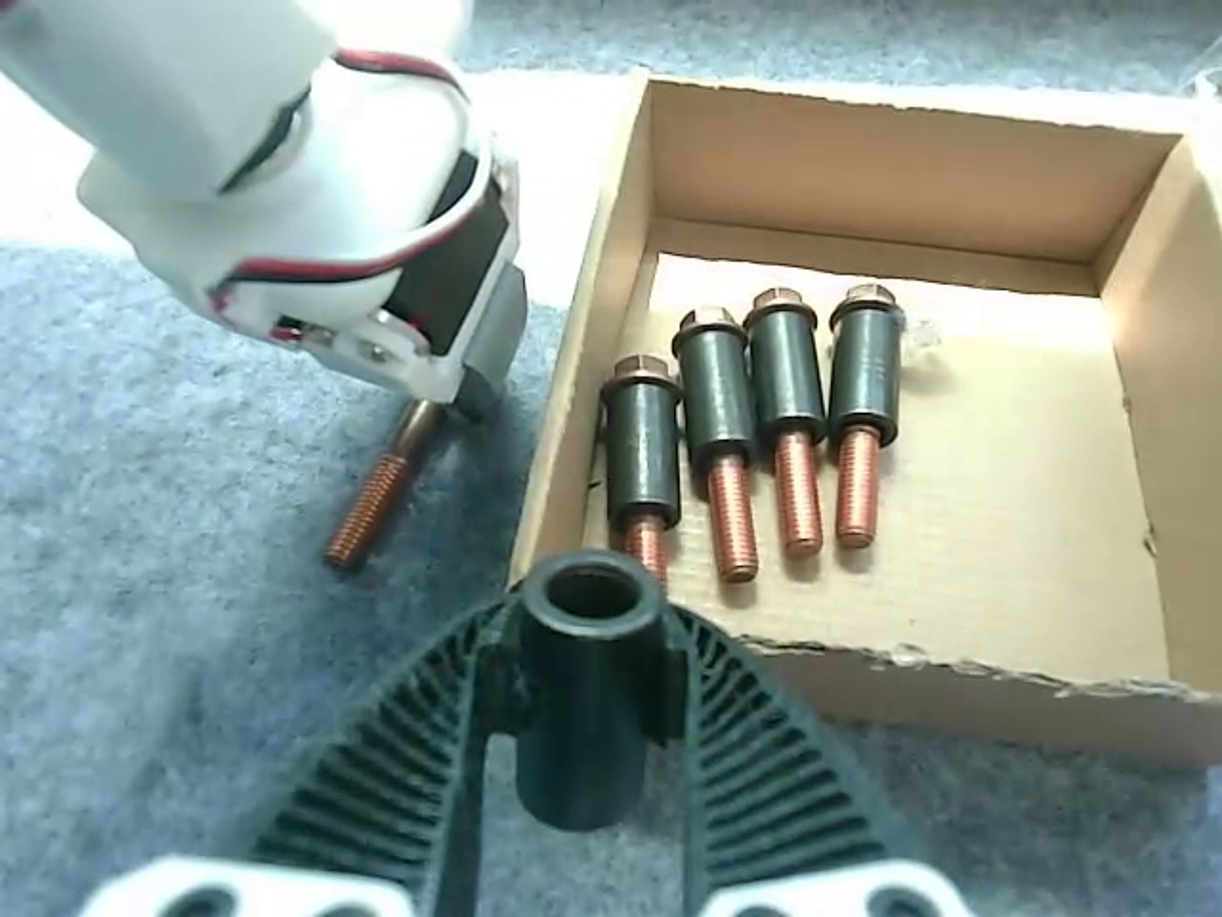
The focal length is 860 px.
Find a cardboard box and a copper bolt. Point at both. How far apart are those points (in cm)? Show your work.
Cardboard box: pixel (1033, 600), depth ≈ 20.6 cm
Copper bolt: pixel (860, 447), depth ≈ 21.4 cm
Offset in the image plane ≈ 5.3 cm
Depth offset = 21.4 - 20.6 = 0.8 cm
Distance = √(offset in the image plane² + depth offset²) = √(5.3² + 0.8²) = 5.4 cm
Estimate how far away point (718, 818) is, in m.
0.084
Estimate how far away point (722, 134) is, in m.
0.243
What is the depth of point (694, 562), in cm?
21.0
